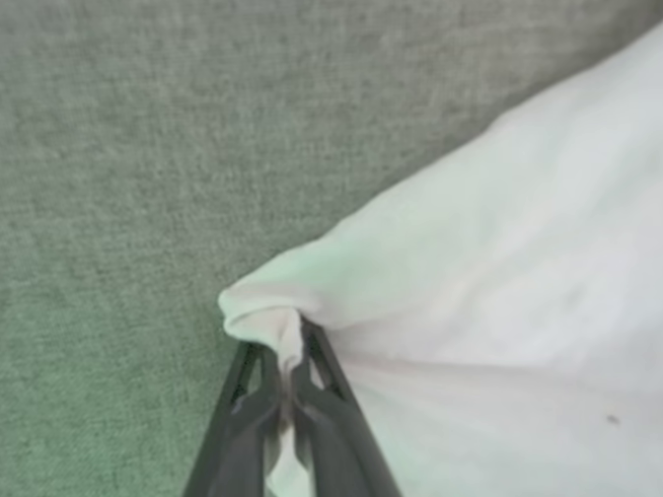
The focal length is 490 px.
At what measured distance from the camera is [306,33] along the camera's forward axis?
7.9 cm

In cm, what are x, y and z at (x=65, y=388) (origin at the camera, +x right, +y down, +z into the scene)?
(-4.8, 2.5, 8.4)

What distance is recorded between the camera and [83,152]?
0.249 feet

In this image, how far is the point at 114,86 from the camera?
0.244 feet

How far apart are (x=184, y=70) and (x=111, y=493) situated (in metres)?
0.08

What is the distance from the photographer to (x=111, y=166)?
7.7 cm

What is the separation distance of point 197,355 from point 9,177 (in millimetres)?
44

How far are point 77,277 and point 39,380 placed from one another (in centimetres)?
2.1

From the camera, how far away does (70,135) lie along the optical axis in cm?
7.5

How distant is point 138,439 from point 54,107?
6.1 centimetres

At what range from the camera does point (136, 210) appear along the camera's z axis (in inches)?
3.16

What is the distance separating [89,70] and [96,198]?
0.067 ft

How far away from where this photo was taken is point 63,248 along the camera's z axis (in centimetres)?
7.8

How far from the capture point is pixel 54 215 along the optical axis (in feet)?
0.25

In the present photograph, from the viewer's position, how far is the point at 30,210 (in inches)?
2.99

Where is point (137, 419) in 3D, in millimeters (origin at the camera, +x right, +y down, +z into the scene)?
(-36, 32, 88)

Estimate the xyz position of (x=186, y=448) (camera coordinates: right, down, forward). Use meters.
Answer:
(-0.028, 0.039, 0.091)
